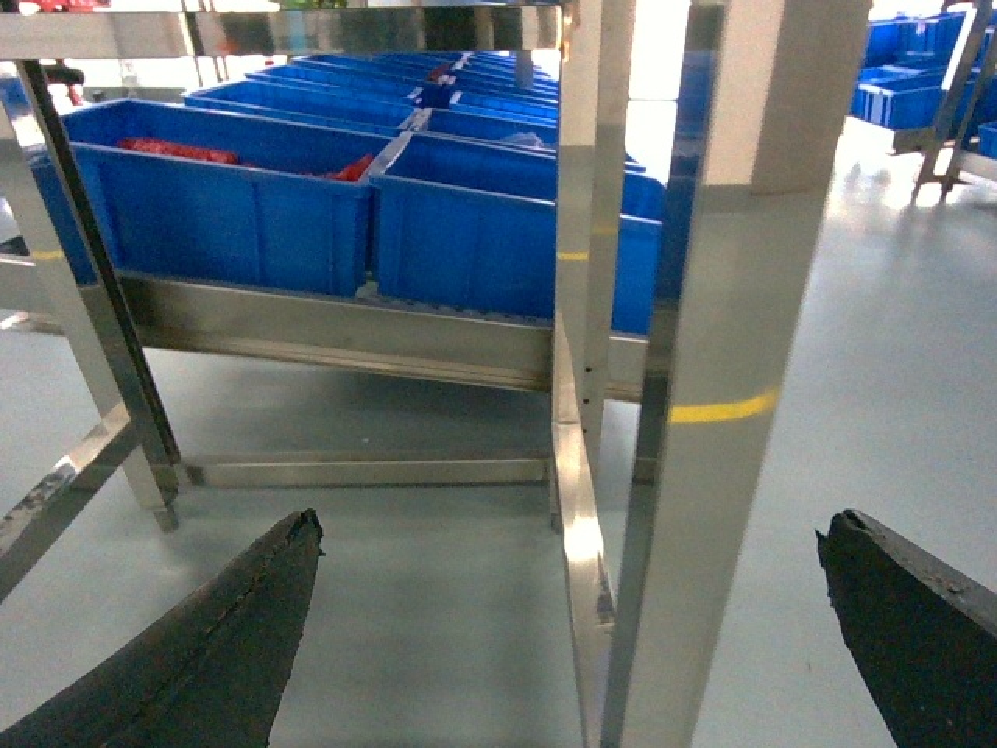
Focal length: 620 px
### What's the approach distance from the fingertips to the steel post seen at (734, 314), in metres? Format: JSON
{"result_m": 0.096}

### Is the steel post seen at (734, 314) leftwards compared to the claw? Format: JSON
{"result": false}

